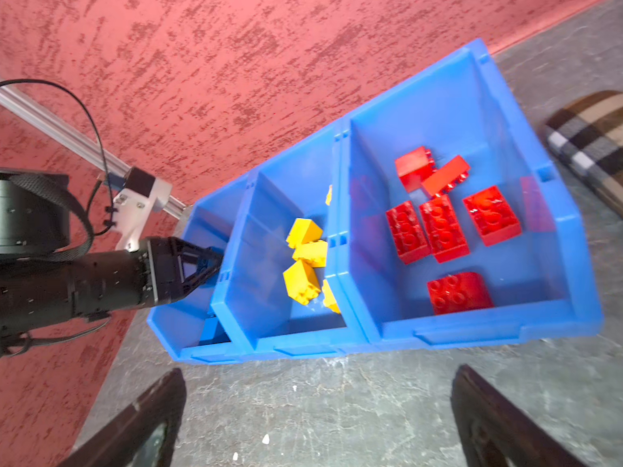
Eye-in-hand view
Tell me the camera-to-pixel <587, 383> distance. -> Roughly 7.5 inches.
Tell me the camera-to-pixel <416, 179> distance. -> 13.3 inches from the camera.
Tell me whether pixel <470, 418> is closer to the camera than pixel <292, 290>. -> Yes.
